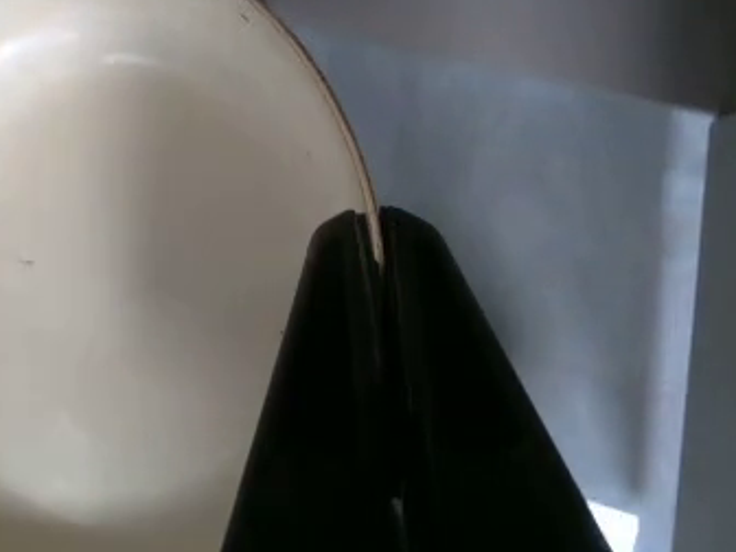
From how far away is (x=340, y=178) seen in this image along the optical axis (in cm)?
12.6

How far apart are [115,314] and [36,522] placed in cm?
4.8

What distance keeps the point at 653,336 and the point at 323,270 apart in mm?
627

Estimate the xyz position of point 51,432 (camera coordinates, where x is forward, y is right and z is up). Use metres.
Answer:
(0.153, -0.069, -0.034)

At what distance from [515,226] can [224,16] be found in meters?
0.573

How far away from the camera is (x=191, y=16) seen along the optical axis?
0.437 ft

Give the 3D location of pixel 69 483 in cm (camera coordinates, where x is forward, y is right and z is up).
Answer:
(15.3, -6.5, -4.5)

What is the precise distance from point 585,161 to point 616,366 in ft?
0.633

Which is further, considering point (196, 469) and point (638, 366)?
point (638, 366)

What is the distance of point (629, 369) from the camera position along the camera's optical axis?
2.238 feet

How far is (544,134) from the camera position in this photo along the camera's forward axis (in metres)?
0.654

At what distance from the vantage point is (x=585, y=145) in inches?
25.52

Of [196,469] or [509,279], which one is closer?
[196,469]

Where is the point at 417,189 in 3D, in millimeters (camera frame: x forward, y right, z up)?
(689, 46, 83)

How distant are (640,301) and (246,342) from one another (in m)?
0.588

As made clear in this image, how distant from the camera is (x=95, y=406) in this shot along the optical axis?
15.3 cm

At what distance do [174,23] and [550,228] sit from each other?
1.885 ft

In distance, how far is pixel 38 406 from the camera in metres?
0.154

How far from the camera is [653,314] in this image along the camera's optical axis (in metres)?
0.668

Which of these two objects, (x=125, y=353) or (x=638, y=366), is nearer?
(x=125, y=353)

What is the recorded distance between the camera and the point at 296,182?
5.42 inches
